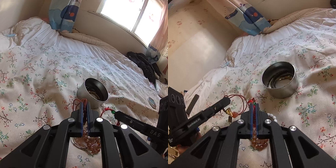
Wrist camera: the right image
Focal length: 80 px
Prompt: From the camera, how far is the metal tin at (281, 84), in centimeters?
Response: 23.0 cm

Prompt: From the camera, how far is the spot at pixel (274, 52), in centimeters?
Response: 37.7 cm

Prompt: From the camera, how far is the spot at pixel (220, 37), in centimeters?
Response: 90.2 cm

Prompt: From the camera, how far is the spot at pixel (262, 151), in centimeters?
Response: 12.5 cm

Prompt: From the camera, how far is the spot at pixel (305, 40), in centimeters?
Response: 27.3 cm

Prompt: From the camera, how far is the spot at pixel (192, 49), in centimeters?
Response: 64.3 cm

